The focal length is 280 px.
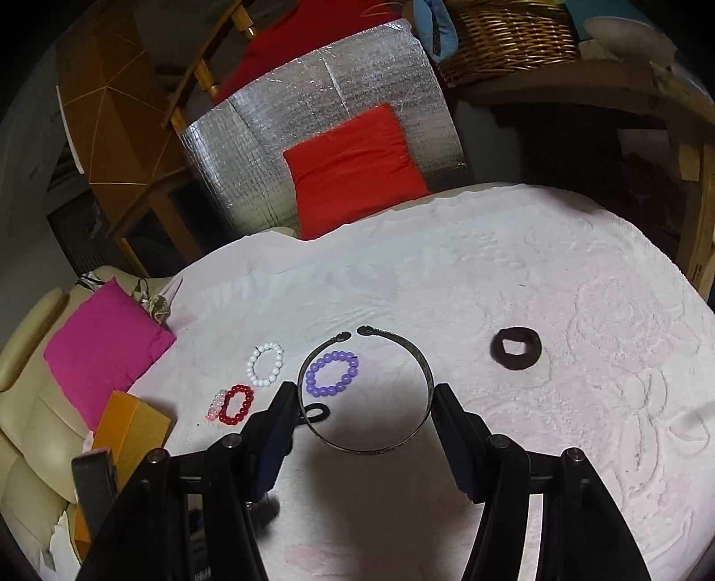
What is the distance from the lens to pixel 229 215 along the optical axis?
104.0cm

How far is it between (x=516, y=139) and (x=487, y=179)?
0.21m

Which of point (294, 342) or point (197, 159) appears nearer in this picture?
point (294, 342)

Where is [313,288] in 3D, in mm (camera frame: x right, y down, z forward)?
(-79, -43, 446)

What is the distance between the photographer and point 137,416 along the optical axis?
262 mm

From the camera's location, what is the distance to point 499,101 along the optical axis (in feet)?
1.56

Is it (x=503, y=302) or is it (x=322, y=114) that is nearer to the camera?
(x=503, y=302)

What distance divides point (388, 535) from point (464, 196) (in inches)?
22.50

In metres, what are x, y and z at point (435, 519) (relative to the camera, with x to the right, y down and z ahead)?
(0.049, 0.137, 0.141)

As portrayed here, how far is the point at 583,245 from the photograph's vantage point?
0.27 m

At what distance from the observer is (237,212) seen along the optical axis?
1.04m

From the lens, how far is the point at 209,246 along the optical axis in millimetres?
991

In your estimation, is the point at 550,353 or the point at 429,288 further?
the point at 429,288

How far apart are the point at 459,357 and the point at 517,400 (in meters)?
0.07

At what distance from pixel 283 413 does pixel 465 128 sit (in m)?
1.03

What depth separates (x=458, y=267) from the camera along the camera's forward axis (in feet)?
1.09

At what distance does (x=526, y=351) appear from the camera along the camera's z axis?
0.21 m
